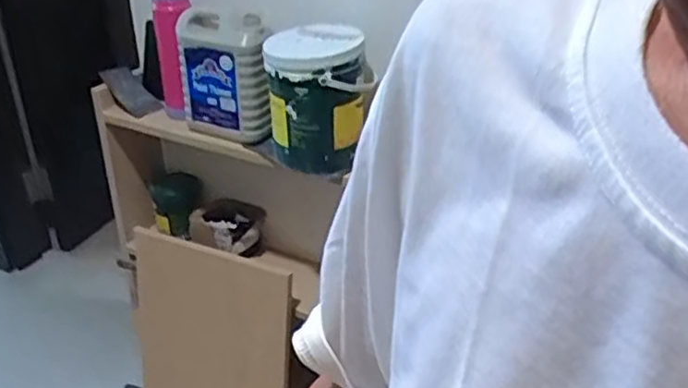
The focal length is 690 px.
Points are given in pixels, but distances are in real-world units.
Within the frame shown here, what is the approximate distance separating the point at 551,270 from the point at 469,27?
100 mm

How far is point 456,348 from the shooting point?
238 mm

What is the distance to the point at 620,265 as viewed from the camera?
190 mm

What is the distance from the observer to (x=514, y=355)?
0.218m

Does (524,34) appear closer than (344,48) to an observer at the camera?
Yes

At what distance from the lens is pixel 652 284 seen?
183mm

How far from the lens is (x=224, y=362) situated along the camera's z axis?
1501mm

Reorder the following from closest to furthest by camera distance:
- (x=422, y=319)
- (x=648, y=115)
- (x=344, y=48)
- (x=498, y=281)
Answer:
(x=648, y=115)
(x=498, y=281)
(x=422, y=319)
(x=344, y=48)

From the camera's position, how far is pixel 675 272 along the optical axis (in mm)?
178

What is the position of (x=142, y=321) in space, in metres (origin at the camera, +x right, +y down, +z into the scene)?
(-0.412, 0.260, 1.406)

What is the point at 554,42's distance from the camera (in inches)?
8.83

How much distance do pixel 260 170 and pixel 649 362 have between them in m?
1.140

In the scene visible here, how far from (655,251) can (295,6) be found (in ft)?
3.689

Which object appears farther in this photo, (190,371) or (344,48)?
(190,371)

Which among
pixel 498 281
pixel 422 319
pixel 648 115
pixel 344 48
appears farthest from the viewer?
pixel 344 48

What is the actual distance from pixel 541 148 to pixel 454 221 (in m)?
0.046

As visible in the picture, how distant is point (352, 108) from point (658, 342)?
0.968m

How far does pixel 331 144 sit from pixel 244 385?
66.2 centimetres

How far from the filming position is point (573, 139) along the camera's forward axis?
0.207 m

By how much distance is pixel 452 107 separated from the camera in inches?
9.95

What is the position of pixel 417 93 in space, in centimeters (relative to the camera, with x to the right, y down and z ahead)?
(2.9, -3.9, 27.1)

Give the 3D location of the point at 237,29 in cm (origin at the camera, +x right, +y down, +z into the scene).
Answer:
(-18.3, -28.4, 118.2)

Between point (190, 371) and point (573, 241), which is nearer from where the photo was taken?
point (573, 241)
